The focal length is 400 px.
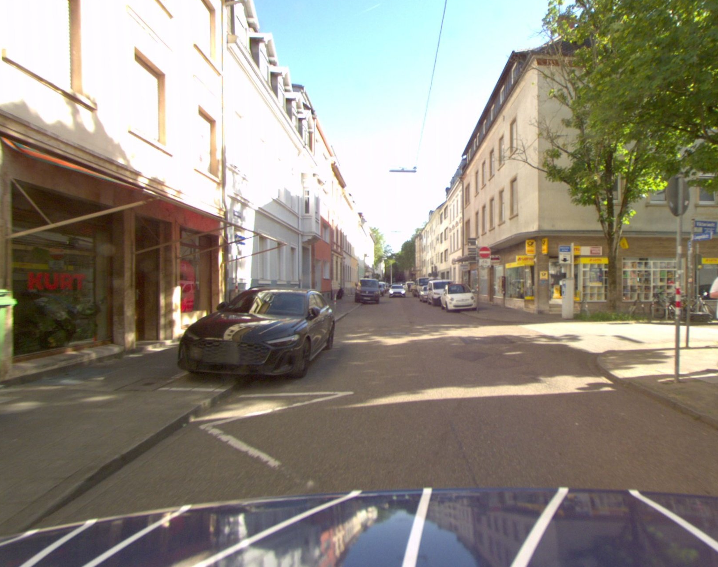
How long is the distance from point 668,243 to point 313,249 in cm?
1952

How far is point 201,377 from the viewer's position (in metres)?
6.27

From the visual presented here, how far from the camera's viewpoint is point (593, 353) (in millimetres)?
8874

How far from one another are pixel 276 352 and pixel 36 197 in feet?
13.5

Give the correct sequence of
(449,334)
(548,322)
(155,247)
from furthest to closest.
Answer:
1. (548,322)
2. (449,334)
3. (155,247)

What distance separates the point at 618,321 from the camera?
13.8 m

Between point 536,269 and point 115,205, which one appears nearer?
point 115,205

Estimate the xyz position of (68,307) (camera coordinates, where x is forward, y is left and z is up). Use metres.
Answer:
(7.72, 4.72, -0.41)

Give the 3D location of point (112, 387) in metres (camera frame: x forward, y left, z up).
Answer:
(6.82, 3.59, -1.58)

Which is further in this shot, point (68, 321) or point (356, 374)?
point (68, 321)

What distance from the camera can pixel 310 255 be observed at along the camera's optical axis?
2555 centimetres

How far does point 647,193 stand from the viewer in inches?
542

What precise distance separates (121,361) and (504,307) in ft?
63.0

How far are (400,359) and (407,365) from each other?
0.50m

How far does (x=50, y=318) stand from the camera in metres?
7.79

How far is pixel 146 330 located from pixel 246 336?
191 inches

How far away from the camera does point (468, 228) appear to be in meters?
35.5

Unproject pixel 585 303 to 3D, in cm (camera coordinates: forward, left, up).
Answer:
(1444, -895, -78)

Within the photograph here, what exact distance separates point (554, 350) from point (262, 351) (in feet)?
23.1

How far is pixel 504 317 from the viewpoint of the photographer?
17091 mm

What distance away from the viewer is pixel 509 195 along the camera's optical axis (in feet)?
72.2

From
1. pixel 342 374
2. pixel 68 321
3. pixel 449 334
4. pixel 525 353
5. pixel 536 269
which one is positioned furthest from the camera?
pixel 536 269

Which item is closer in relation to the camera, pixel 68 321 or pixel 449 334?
pixel 68 321
